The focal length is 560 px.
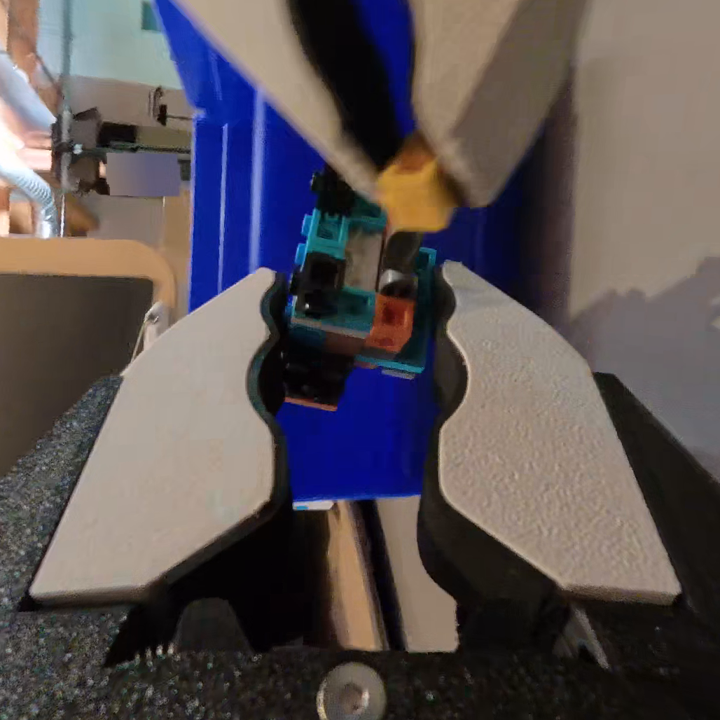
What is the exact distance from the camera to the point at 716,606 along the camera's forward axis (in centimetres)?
6.3

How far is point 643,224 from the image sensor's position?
0.15 meters

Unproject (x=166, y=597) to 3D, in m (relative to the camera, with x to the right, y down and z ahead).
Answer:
(-0.022, 0.026, 0.065)

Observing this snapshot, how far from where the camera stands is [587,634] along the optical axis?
6.1 cm

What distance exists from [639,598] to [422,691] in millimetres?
28

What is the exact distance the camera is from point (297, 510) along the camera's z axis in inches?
20.39

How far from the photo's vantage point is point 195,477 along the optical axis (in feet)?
0.25

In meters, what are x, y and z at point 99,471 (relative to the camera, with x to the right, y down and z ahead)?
(-0.035, 0.015, 0.078)

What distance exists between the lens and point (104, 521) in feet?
0.23

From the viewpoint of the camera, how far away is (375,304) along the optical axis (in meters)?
0.12

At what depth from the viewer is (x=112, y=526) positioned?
0.07m

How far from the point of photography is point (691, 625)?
6.2 centimetres

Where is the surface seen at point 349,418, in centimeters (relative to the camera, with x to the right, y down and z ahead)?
(-0.4, 1.8, 18.4)
